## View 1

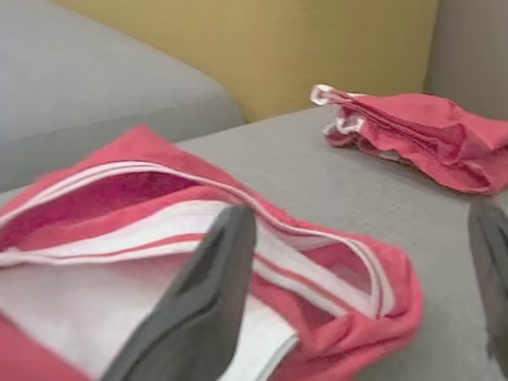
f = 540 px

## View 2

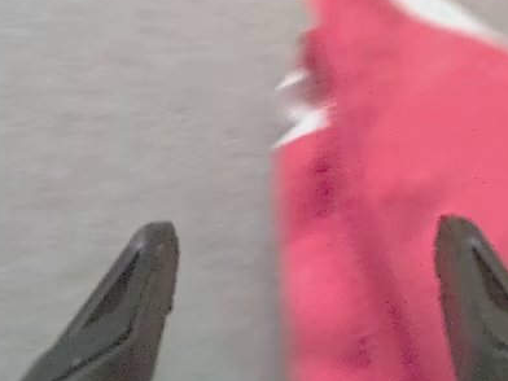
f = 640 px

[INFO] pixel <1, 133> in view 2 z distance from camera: 16.6 cm
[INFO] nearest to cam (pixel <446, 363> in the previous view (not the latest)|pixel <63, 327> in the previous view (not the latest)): pixel <63, 327> in the previous view (not the latest)
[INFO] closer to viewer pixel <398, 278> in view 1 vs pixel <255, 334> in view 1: pixel <255, 334> in view 1
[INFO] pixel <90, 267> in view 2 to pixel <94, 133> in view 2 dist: 4.3 cm
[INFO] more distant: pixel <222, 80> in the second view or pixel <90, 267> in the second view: pixel <222, 80> in the second view
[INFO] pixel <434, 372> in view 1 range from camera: 24.1 cm
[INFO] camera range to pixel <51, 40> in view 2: 19.4 cm
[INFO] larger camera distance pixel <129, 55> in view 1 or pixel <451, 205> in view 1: pixel <129, 55> in view 1
